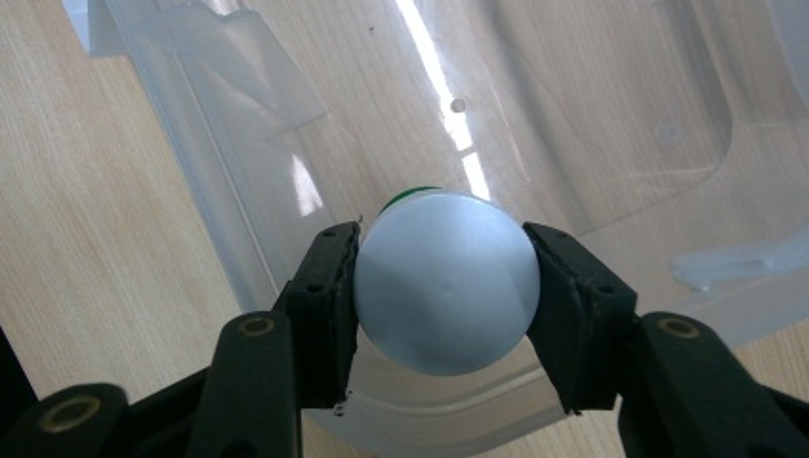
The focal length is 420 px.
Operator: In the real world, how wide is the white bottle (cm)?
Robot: 3.7 cm
